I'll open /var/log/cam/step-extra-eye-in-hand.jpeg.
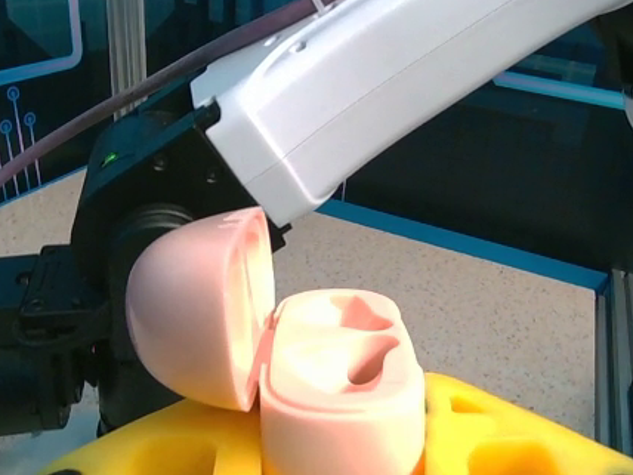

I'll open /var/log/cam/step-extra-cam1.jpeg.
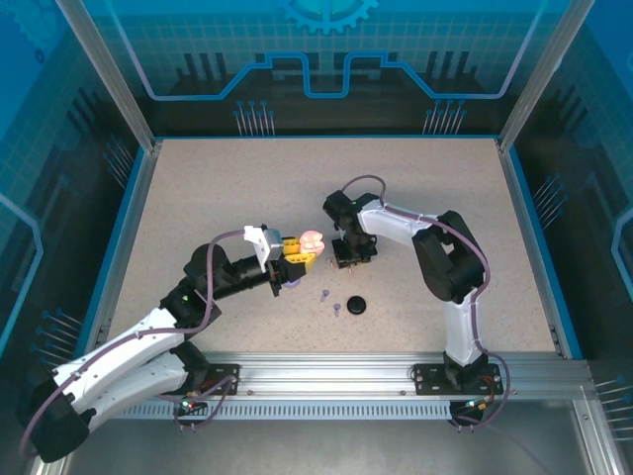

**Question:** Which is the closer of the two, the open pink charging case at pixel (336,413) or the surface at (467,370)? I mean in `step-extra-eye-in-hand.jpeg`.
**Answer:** The open pink charging case at pixel (336,413).

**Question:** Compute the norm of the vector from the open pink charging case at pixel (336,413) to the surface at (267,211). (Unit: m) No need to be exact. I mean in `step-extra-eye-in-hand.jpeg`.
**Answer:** 0.15 m.

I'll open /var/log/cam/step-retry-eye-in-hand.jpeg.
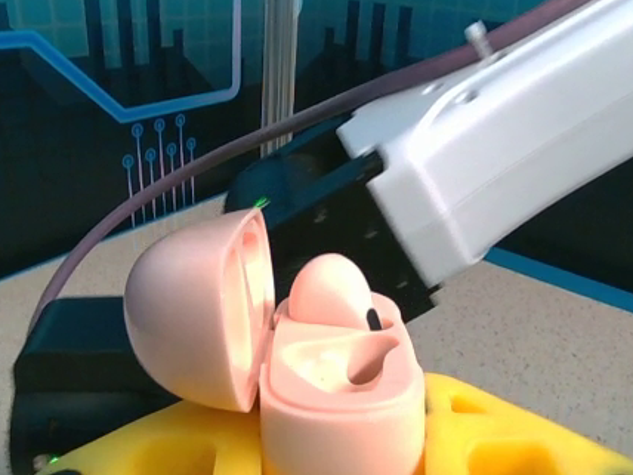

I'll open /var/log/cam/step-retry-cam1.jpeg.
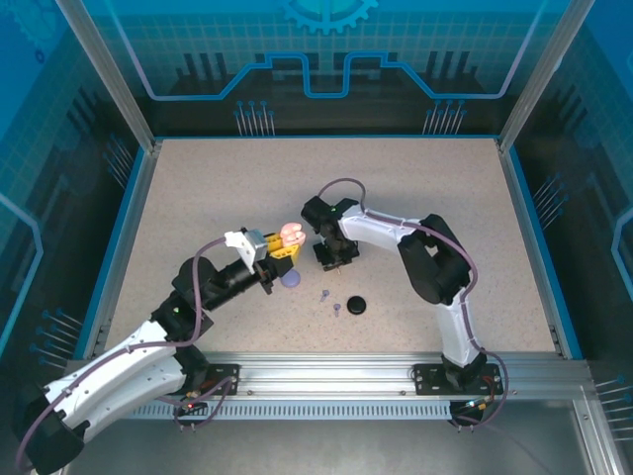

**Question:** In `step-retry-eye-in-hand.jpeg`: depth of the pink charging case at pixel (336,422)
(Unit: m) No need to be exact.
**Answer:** 0.06 m.

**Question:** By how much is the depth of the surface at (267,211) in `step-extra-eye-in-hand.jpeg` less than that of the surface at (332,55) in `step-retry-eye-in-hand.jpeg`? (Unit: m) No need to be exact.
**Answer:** 0.67 m.

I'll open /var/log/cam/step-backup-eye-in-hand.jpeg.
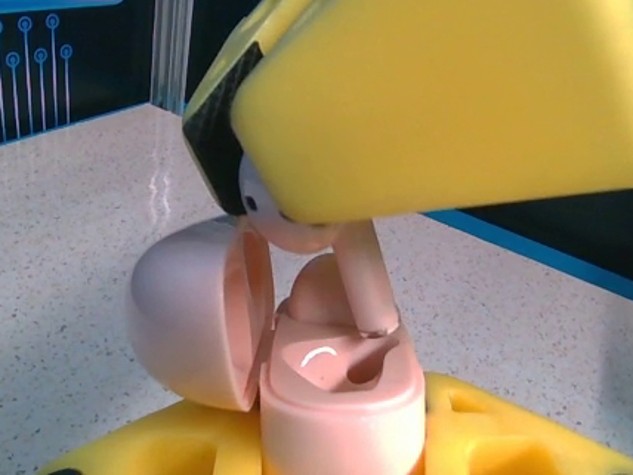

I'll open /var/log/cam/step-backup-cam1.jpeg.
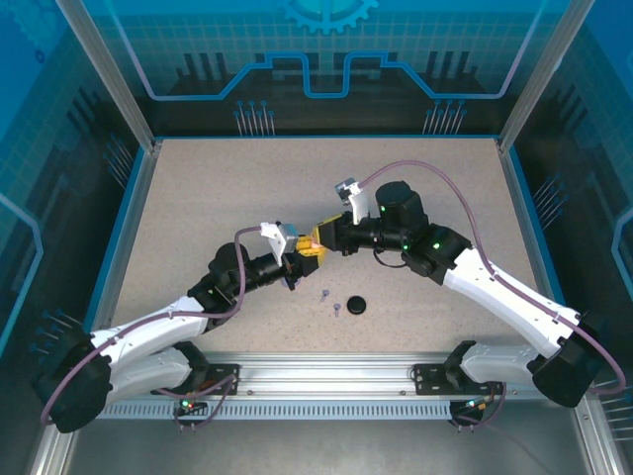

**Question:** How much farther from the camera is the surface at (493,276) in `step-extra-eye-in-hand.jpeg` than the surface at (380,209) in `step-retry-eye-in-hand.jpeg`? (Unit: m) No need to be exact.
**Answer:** 0.50 m.

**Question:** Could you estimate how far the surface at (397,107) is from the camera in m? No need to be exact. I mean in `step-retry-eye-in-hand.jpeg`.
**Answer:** 0.20 m.

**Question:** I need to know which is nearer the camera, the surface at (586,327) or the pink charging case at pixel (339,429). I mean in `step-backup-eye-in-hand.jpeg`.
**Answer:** The pink charging case at pixel (339,429).

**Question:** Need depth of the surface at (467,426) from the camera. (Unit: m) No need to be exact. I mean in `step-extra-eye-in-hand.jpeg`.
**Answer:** 0.07 m.

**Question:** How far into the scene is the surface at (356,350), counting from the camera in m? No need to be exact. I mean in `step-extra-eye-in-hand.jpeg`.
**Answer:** 0.08 m.

